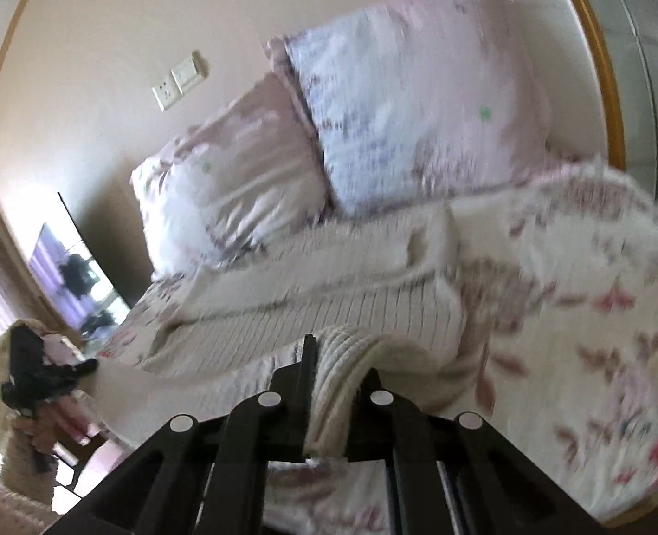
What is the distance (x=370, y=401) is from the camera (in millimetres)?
78

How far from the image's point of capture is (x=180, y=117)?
0.61 m

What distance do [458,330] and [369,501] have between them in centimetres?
15.1

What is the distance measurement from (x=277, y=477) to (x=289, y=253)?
388 mm

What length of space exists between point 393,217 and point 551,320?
329 mm

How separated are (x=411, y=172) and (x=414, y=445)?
0.45 metres

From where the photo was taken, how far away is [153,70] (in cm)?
54.4

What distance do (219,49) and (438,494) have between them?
77.8 cm

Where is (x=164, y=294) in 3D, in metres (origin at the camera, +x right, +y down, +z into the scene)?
(-0.426, 0.069, 0.649)

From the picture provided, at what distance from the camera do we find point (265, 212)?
0.53 meters

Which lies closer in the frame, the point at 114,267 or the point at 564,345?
the point at 564,345

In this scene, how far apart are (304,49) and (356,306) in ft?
1.57

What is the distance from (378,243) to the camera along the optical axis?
0.41m

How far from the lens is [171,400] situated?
8.14 inches

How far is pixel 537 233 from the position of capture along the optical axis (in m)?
0.28

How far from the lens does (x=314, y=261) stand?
1.450ft

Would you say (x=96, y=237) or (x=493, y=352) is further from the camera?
(x=96, y=237)

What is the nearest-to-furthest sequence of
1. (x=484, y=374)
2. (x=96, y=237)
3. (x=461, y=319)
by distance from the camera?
(x=484, y=374) → (x=461, y=319) → (x=96, y=237)

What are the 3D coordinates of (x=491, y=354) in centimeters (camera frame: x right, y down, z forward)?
(12.8, 6.8, 19.2)

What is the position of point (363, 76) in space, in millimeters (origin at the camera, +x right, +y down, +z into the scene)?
(57, -315, 395)

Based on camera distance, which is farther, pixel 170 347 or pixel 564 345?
pixel 170 347

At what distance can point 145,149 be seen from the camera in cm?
68.3

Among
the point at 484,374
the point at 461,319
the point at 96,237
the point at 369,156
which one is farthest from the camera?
the point at 96,237
